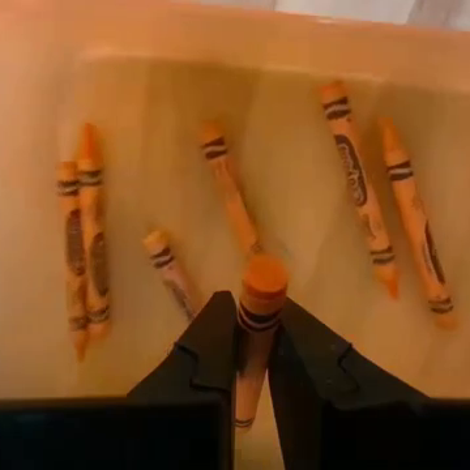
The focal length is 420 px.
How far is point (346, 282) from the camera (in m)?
0.181
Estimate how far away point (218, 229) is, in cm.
17.7
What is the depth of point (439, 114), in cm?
15.7
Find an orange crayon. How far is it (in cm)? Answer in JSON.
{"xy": [333, 92], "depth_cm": 15.4}
